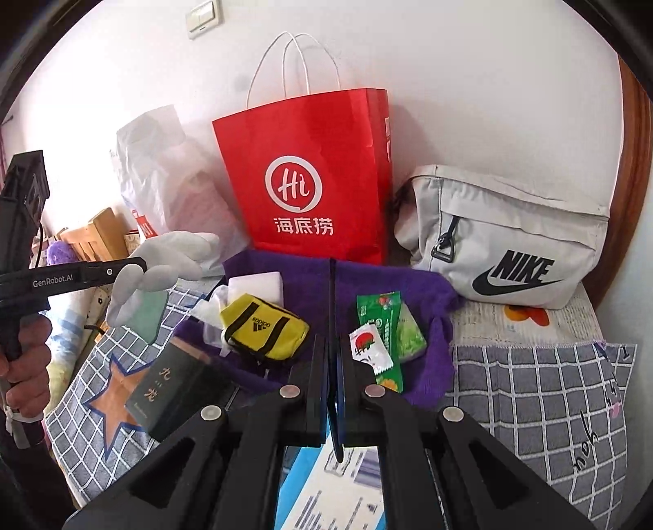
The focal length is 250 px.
Find how much deeper the grey Nike bag seen at (510, 245) is than the blue pack seen at (335, 489) in this image. Reply in plain English.
11.9 cm behind.
Depth to the towel seen at (310, 281), please. Reply in plain English.
That's 39.1 cm.
Pixel (289, 174) — depth? Reply in plain English.
31.3 cm.
Estimate the true distance between the towel seen at (310, 281) and the dark green box seen at (176, 391). Reply in plain English.
About 25.3 cm apart.
I need to know if the red paper bag seen at (310, 179) is closer than 15 cm to the camera.
nope
